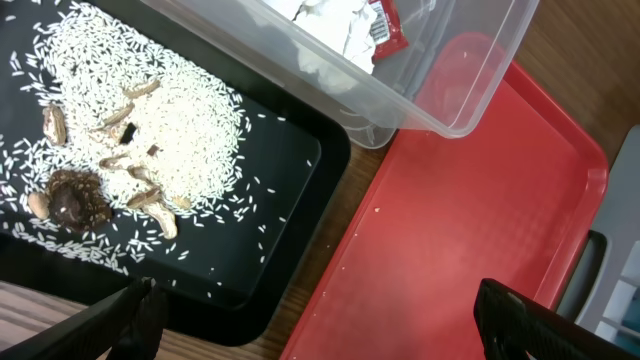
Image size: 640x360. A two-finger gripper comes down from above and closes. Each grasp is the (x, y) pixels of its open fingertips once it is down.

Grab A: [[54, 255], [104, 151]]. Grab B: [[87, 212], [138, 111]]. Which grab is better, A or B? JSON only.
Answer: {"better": "A", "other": "finger_hits_object"}

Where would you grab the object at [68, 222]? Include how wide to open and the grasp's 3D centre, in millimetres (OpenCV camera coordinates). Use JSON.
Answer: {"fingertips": [[55, 245], [100, 159]], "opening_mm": 67, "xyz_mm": [-170, 14, 225]}

